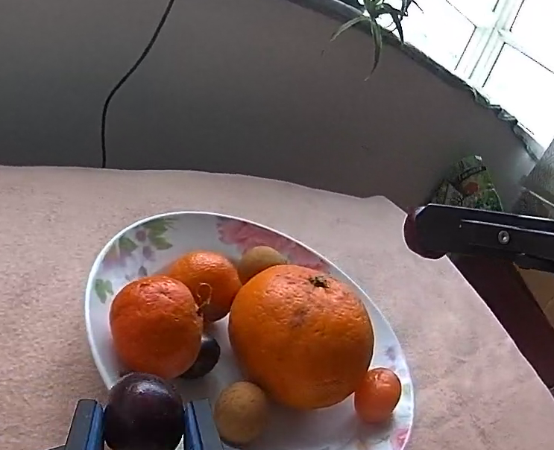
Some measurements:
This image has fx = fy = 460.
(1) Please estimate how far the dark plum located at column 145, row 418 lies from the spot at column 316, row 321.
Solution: around 10.5 centimetres
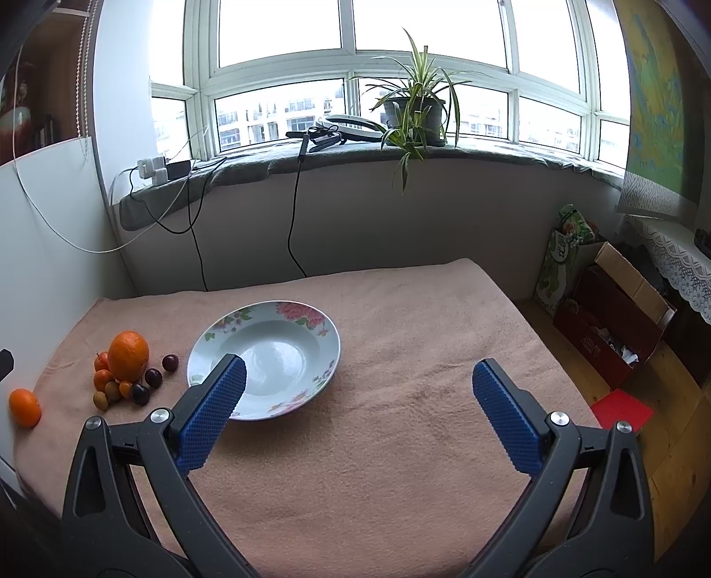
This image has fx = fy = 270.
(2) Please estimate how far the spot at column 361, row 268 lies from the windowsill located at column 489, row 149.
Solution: around 42.0 centimetres
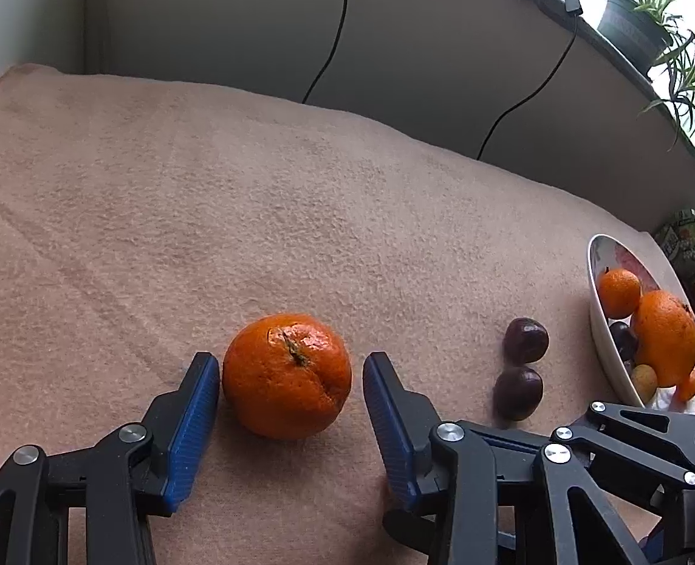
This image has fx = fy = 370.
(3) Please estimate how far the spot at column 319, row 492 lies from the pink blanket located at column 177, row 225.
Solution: around 12.2 centimetres
